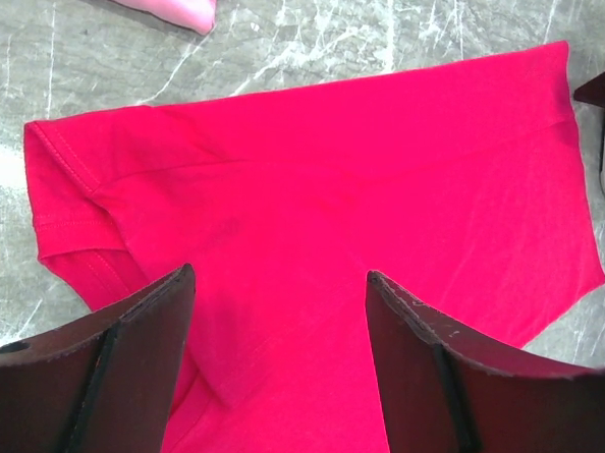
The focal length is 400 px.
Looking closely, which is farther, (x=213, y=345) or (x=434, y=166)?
(x=434, y=166)

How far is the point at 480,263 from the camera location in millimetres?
463

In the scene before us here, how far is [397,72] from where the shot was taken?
1.324 feet

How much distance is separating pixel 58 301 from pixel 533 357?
0.27 m

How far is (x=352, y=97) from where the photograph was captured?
0.37 m

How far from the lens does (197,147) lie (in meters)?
0.29

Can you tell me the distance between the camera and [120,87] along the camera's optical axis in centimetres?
27.3

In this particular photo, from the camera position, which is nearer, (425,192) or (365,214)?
(365,214)

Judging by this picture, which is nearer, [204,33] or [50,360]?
[50,360]

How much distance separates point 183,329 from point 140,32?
0.783 feet

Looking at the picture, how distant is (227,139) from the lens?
0.31 meters

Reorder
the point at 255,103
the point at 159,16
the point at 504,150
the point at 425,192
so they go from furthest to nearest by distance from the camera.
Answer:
the point at 504,150, the point at 425,192, the point at 255,103, the point at 159,16

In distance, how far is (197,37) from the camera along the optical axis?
301mm

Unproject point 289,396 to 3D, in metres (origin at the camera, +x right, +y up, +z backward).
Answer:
(-0.011, -0.143, -0.333)

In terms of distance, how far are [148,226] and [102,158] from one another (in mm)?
54

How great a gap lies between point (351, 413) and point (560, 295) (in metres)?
0.37

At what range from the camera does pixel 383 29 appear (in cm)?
39.7

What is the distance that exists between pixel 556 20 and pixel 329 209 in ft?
1.56

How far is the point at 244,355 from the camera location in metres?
0.31

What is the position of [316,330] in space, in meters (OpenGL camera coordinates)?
(0.012, -0.090, -0.346)

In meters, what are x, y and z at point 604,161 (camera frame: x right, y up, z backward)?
(0.459, 0.099, -0.609)

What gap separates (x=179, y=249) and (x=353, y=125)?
0.20 m

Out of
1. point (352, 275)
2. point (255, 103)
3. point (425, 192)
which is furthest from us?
point (425, 192)
